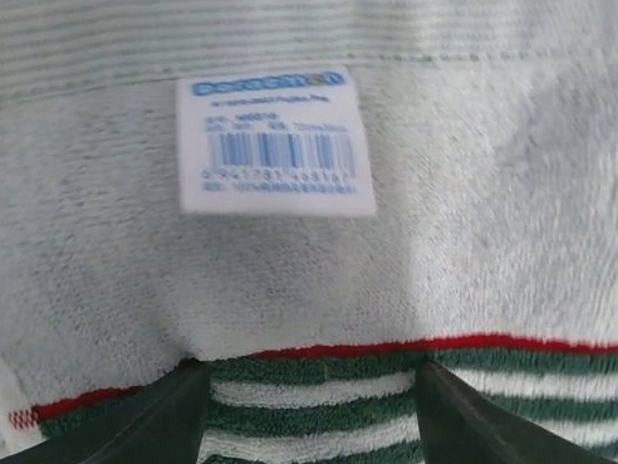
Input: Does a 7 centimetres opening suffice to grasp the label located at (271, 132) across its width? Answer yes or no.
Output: Yes.
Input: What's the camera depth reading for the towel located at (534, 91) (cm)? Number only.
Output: 13.6
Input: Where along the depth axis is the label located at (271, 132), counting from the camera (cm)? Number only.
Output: 12.8
